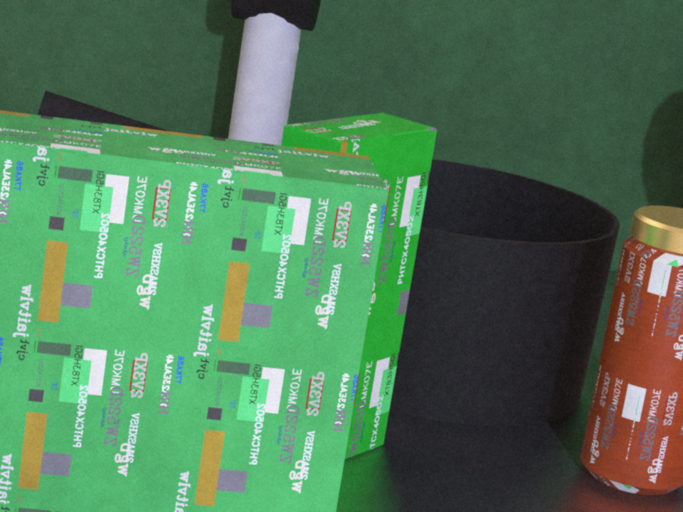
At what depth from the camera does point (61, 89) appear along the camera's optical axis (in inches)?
56.94

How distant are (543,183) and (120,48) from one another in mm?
363

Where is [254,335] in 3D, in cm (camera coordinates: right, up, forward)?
(-3.7, -3.4, 81.0)

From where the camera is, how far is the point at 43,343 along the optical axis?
0.800 m

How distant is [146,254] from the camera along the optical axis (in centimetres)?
79.5

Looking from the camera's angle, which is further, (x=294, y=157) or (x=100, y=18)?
(x=100, y=18)

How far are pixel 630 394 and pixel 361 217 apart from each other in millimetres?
306

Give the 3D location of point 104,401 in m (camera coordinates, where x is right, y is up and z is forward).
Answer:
(-0.101, -0.062, 0.810)

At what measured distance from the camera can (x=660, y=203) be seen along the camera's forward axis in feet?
5.013

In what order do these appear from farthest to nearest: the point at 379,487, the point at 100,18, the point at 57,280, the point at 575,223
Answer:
the point at 100,18 → the point at 575,223 → the point at 379,487 → the point at 57,280

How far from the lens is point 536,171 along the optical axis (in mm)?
1508

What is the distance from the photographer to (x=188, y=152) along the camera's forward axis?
0.809 metres

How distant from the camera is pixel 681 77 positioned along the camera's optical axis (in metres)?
1.501

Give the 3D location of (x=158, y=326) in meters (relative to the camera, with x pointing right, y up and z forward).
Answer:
(-0.077, -0.029, 0.804)

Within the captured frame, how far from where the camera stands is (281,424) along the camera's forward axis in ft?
2.700

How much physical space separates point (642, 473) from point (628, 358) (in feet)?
0.215

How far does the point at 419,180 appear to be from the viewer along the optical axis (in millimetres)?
1031

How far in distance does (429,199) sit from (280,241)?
502 millimetres

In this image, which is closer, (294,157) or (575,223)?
(294,157)

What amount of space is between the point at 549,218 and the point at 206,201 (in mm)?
517

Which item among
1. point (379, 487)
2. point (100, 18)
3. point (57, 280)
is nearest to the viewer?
point (57, 280)

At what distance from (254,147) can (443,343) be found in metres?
0.313
